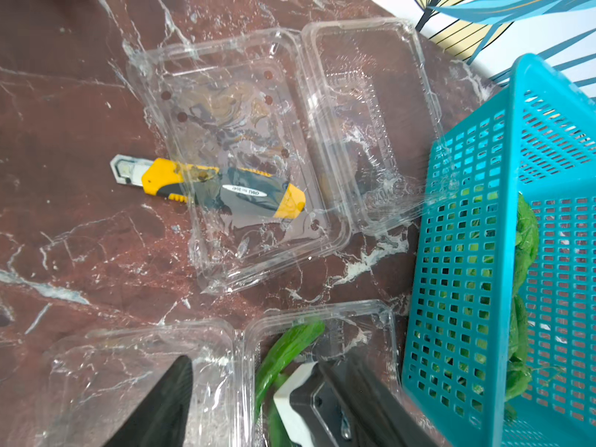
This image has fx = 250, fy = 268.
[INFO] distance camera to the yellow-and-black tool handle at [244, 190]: 209 mm.
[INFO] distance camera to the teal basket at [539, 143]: 282 mm.
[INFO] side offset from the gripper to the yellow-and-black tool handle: Left 19 mm.
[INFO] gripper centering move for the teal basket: Right 308 mm and up 36 mm.
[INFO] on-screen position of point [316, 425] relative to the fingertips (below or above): Below.
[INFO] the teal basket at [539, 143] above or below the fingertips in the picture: Above.
